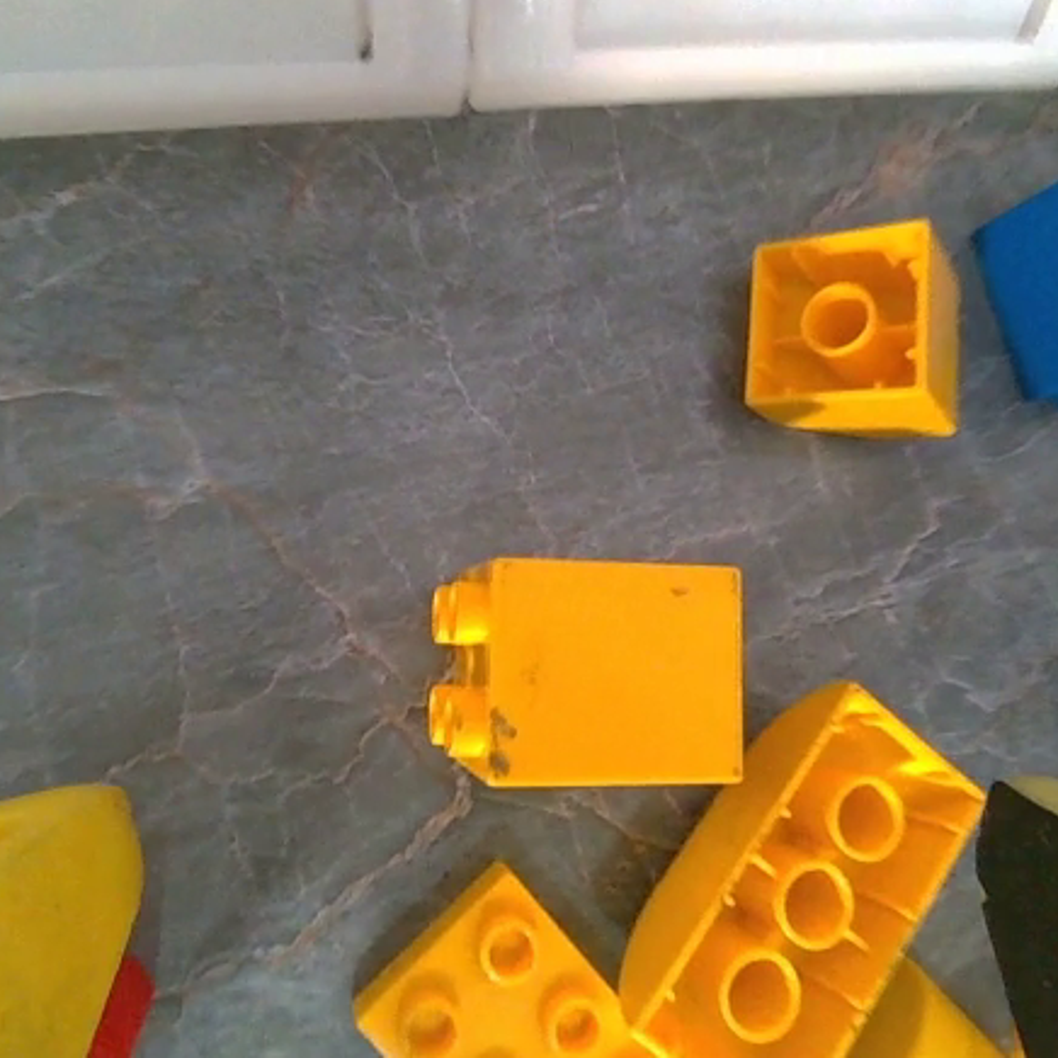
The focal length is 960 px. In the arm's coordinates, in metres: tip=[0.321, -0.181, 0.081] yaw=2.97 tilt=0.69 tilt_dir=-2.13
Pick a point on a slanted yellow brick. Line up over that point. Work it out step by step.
Slanted yellow brick: pixel (804, 867)
Spot straight below the gripper: (460, 776)
Error right in the picture: about 0.055 m
Error up in the picture: about -0.018 m
Picture right, in the arm's axes = (cos(yaw), sin(yaw)) = (cos(2.97), sin(2.97)) = (-0.985, 0.171)
Picture up, in the arm's axes = (-sin(yaw), cos(yaw)) = (-0.171, -0.985)
Move = error right * picture right + error up * picture up = 0.055 * (-0.985, 0.171) + (-0.018) * (-0.171, -0.985) = (-0.051, 0.027) m
New position = tip + move = (0.321, -0.181) + (-0.051, 0.027) = (0.270, -0.154) m
Length of the move = sqrt((-0.051)^2 + 0.027^2) = 0.058 m
Already lined up (within 0.02 m)? 0.058 >= 0.02, so no
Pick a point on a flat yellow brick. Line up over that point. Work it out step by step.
Flat yellow brick: pixel (503, 988)
Spot straight below the gripper: (460, 776)
Error right in the picture: about 0.009 m
Error up in the picture: about -0.035 m
Picture right, in the arm's axes = (cos(yaw), sin(yaw)) = (cos(2.97), sin(2.97)) = (-0.985, 0.171)
Picture up, in the arm's axes = (-sin(yaw), cos(yaw)) = (-0.171, -0.985)
Move = error right * picture right + error up * picture up = 0.009 * (-0.985, 0.171) + (-0.035) * (-0.171, -0.985) = (-0.003, 0.036) m
New position = tip + move = (0.321, -0.181) + (-0.003, 0.036) = (0.318, -0.145) m
Length of the move = sqrt((-0.003)^2 + 0.036^2) = 0.036 m
Already lined up (within 0.02 m)? 0.036 >= 0.02, so no
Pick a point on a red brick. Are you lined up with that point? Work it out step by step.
Red brick: pixel (124, 1017)
Spot straight below the gripper: (460, 776)
Error right in the picture: about -0.045 m
Error up in the picture: about -0.032 m
Picture right, in the arm's axes = (cos(yaw), sin(yaw)) = (cos(2.97), sin(2.97)) = (-0.985, 0.171)
Picture up, in the arm's axes = (-sin(yaw), cos(yaw)) = (-0.171, -0.985)
Move = error right * picture right + error up * picture up = -0.045 * (-0.985, 0.171) + (-0.032) * (-0.171, -0.985) = (0.050, 0.024) m
New position = tip + move = (0.321, -0.181) + (0.050, 0.024) = (0.371, -0.157) m
Length of the move = sqrt(0.050^2 + 0.024^2) = 0.055 m
Lined up (within 0.02 m)? 0.055 >= 0.02, so no
